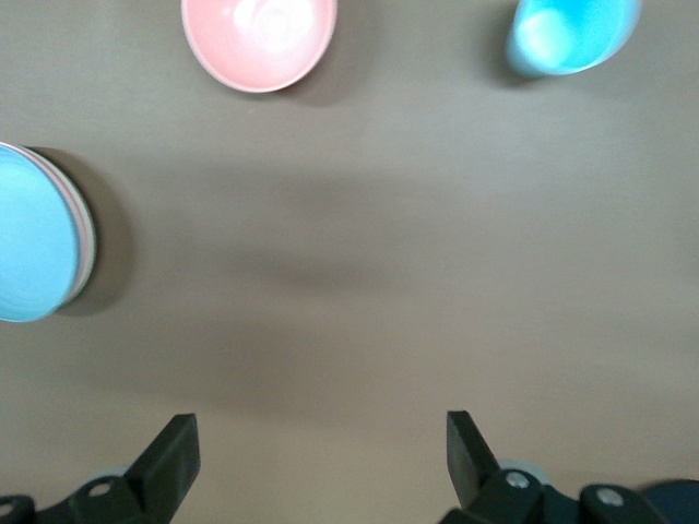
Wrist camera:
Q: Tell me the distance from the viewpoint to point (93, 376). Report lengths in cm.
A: Estimated at 54.0 centimeters.
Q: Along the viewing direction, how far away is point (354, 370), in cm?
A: Depth: 48.8 centimeters.
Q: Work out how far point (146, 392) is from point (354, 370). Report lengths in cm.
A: Just about 27.2 centimeters.
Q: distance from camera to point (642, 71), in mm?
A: 373 millimeters, roughly.
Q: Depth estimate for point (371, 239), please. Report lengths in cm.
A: Looks like 44.6 centimeters.
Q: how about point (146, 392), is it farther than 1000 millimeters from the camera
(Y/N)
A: N
